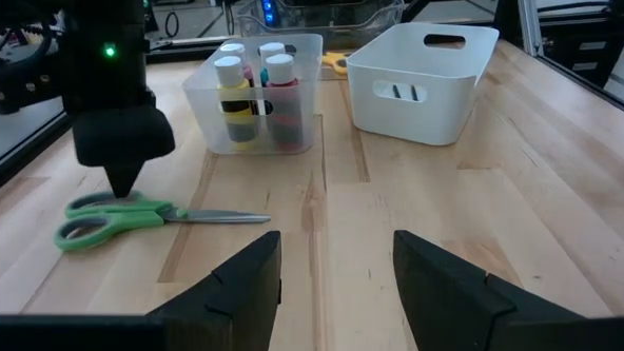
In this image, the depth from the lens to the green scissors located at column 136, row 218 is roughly 301 mm.
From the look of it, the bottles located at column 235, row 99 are 351 mm from the camera.
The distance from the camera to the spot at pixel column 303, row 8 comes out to 669 mm.
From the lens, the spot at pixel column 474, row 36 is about 466 mm away.
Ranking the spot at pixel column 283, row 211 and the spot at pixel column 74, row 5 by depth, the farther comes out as the spot at pixel column 283, row 211.
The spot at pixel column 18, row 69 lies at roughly 233 mm from the camera.
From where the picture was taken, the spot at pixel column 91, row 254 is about 282 mm away.
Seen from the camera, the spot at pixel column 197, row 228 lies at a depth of 299 mm.
